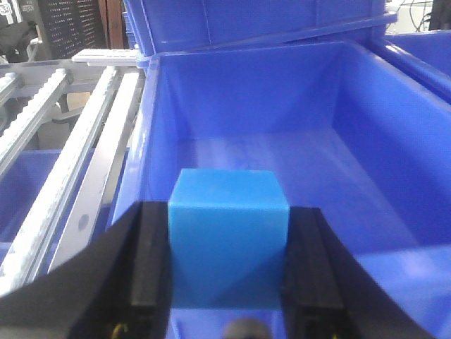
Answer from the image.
depth of the bright blue matte cube at (230, 212)
Answer in cm. Just the number.
Answer:
9.7
Judging by the image, how wide do you think the bright blue matte cube at (230, 212) is, in cm? Just the number.
Answer:
3.4
